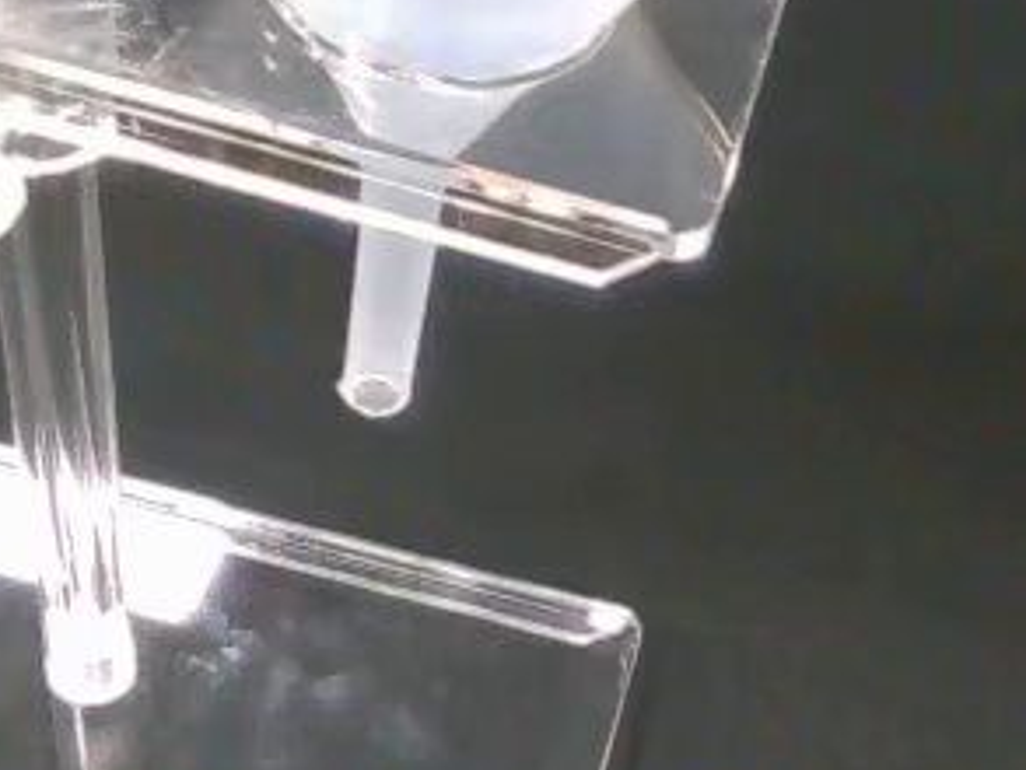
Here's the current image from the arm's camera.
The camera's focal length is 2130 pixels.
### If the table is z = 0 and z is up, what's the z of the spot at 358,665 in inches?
Around 0.0 inches.

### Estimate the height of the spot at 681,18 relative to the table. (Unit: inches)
Around 7.4 inches.

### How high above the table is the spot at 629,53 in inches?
Around 7.4 inches.

